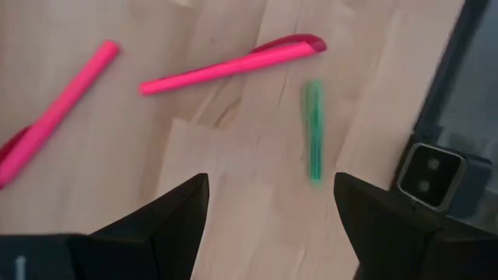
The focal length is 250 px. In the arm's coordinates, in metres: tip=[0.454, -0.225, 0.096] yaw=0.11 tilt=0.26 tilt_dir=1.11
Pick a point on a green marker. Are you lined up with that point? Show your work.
Green marker: pixel (313, 133)
Going straight down, the gripper lands at: (247, 151)
Error right in the image ~ 0.053 m
Error up in the image ~ 0.014 m
Image right, in the arm's axes = (cos(yaw), sin(yaw)) = (cos(0.11), sin(0.11)) = (0.994, 0.110)
Image up, in the arm's axes = (-sin(yaw), cos(yaw)) = (-0.110, 0.994)
Move = error right * image right + error up * image up = 0.053 * (0.994, 0.110) + 0.014 * (-0.110, 0.994) = (0.051, 0.020) m
New position = tip + move = (0.454, -0.225) + (0.051, 0.020) = (0.505, -0.205) m
Length of the move = sqrt(0.051**2 + 0.020**2) = 0.055 m
Lined up (within 0.02 m)? 0.055 >= 0.02, so no
